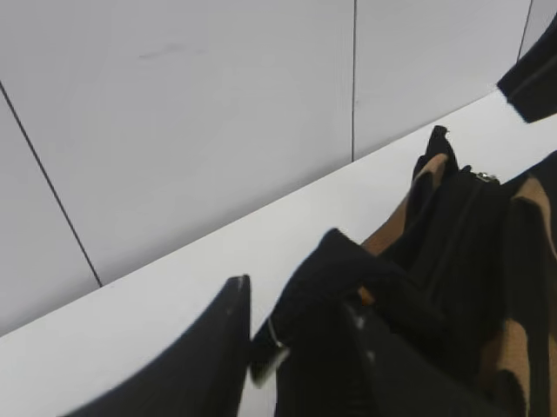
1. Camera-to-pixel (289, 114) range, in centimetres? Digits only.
48.9
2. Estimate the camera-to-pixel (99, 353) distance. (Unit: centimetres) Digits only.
36.5
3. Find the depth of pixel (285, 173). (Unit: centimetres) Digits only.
53.0
